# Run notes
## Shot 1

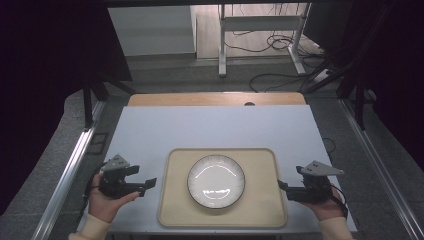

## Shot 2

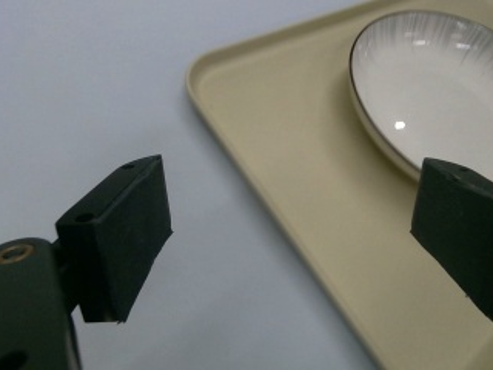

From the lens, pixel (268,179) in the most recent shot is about 21.5 cm away.
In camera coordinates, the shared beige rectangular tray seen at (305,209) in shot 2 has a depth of 20.8 cm.
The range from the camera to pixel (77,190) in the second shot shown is 19.7 cm.
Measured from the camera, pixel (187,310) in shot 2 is 17.5 cm away.
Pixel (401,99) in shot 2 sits 26.5 cm from the camera.
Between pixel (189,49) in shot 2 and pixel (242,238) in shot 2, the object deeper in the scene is pixel (189,49) in shot 2.
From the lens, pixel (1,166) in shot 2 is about 19.8 cm away.
